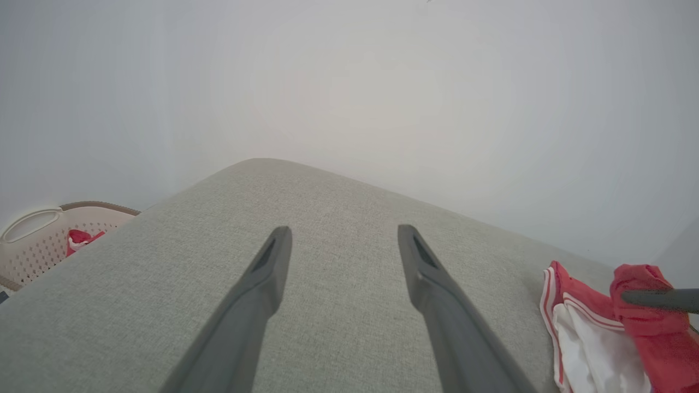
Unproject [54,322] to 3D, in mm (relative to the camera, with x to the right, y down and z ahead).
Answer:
(-211, 96, 182)

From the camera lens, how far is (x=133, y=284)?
225mm

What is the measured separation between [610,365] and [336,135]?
59.9 cm

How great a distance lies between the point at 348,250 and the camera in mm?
312

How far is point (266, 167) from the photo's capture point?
487 mm

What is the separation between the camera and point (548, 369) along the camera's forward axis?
0.764 ft

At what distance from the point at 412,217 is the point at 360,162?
0.307 metres

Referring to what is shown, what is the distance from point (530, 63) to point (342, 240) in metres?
0.519

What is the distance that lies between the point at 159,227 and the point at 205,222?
1.81 inches

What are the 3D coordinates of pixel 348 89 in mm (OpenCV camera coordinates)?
(5, -233, 621)

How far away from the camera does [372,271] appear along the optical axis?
0.289 metres

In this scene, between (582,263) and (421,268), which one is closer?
(421,268)

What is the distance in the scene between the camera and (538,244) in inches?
17.52

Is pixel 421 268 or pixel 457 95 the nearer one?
pixel 421 268

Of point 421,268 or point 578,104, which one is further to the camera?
point 578,104

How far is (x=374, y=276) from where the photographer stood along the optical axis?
28.4 centimetres

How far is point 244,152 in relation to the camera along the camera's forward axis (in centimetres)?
75.6

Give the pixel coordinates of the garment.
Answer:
(644, 338)
